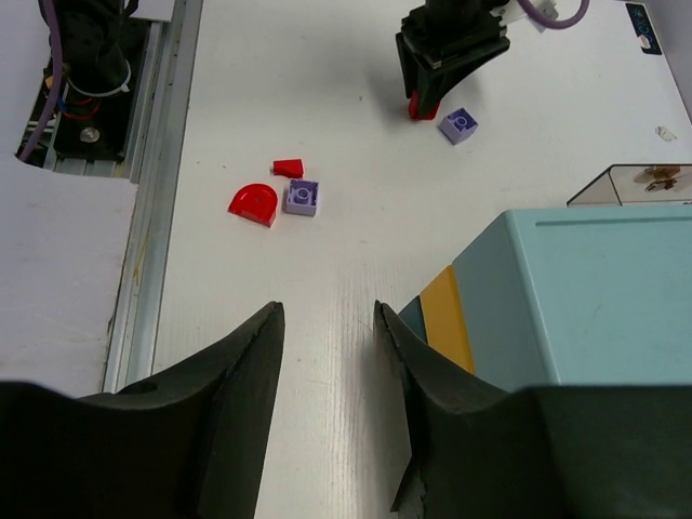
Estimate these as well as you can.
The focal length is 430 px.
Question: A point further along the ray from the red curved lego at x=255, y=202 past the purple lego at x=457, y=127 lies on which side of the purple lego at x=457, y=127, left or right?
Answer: Right

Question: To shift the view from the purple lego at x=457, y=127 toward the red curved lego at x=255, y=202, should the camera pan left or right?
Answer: Left

